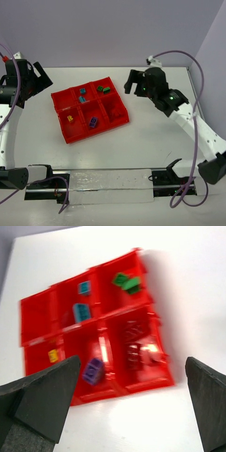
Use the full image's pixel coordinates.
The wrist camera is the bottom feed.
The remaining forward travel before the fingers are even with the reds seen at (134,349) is 0.179 meters.
